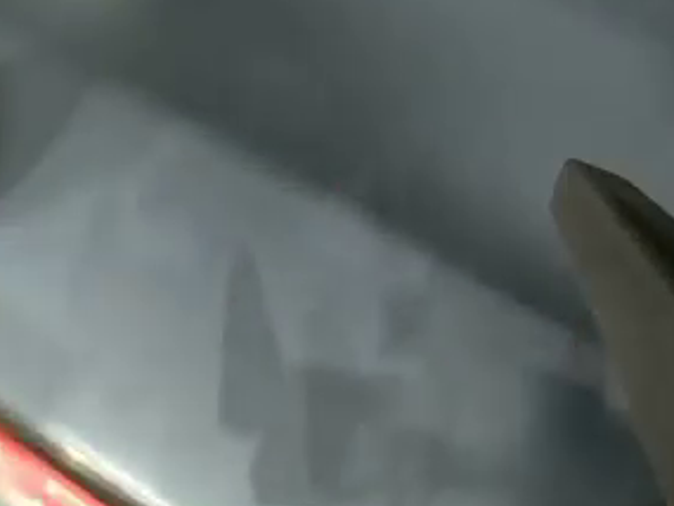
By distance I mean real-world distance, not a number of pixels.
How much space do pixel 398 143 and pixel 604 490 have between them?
0.536 ft

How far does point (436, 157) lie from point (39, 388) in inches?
7.90

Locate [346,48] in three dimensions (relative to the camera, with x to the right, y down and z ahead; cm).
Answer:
(0.3, -10.1, 38.0)

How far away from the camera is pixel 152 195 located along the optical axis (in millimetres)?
339

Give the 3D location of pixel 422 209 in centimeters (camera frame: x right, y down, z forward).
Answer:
(3.6, -2.0, 35.1)

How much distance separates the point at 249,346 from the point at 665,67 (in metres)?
0.239

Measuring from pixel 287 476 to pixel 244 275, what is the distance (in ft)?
0.273

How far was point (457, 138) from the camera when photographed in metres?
0.367

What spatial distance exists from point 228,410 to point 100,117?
5.92 inches

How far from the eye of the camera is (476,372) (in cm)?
32.6

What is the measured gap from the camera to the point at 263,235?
1.108 ft

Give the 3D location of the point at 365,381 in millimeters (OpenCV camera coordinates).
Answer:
(10, 51, 319)

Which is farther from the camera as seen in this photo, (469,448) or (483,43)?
(483,43)

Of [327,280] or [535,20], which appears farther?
[535,20]

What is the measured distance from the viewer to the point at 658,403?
105mm

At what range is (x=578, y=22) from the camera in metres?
0.395

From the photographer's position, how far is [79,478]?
0.293 metres

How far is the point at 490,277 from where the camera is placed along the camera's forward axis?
343mm

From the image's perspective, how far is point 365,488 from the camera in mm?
304

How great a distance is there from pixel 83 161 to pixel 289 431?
151 mm

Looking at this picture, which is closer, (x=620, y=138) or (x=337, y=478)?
(x=337, y=478)
